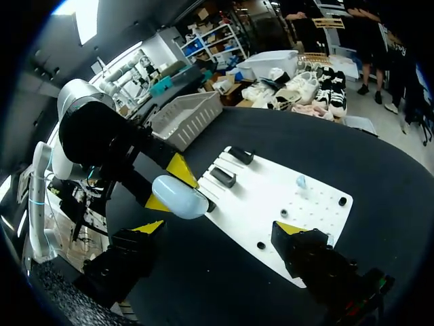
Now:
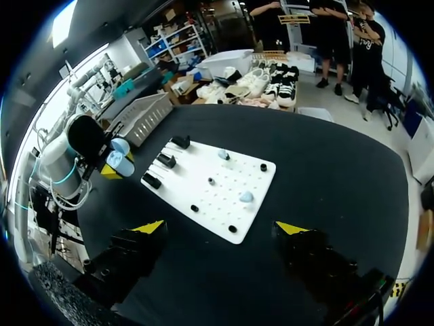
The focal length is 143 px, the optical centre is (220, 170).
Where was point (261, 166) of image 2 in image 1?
[340, 199]
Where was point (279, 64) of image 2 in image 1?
[326, 68]
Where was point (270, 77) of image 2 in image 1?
[318, 82]
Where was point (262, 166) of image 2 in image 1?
[342, 199]
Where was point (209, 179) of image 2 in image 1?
[282, 211]
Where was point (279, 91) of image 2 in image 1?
[331, 98]
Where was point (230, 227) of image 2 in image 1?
hidden
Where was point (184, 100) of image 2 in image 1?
[225, 101]
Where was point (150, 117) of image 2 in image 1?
[197, 119]
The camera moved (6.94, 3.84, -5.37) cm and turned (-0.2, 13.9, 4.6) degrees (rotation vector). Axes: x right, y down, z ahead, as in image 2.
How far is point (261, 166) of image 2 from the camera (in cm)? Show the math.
Match in image 1: (340, 199)
Lens distortion: too large to triangulate
Estimated depth: about 25.0 cm
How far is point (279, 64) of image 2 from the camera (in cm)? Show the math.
Match in image 1: (326, 68)
Lens distortion: too large to triangulate
Estimated depth: about 80.6 cm
